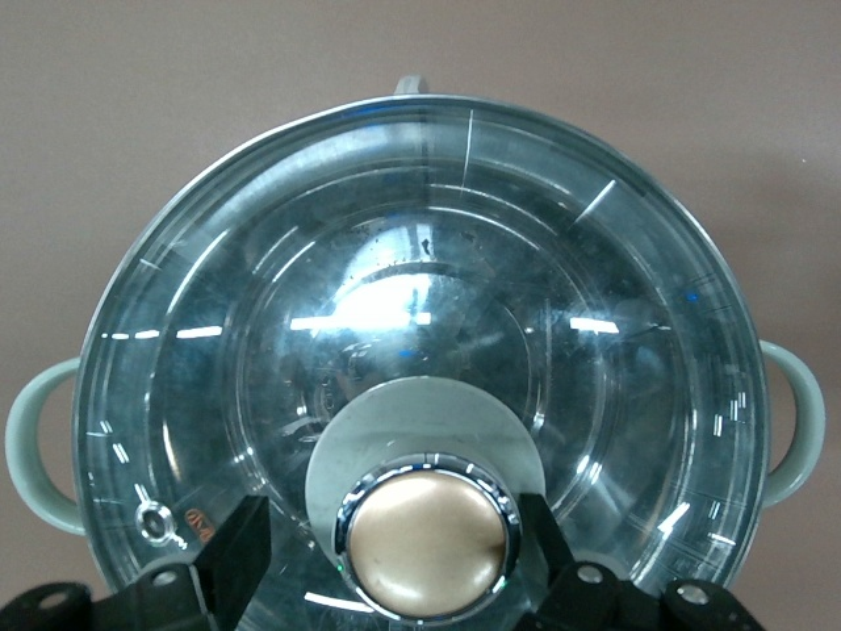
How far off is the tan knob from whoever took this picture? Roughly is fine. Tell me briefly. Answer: Its depth is about 123 mm.
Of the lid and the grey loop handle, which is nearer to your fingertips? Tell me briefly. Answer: Go with the lid.
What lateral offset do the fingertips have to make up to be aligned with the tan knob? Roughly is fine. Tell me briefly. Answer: Close to 10 mm right.
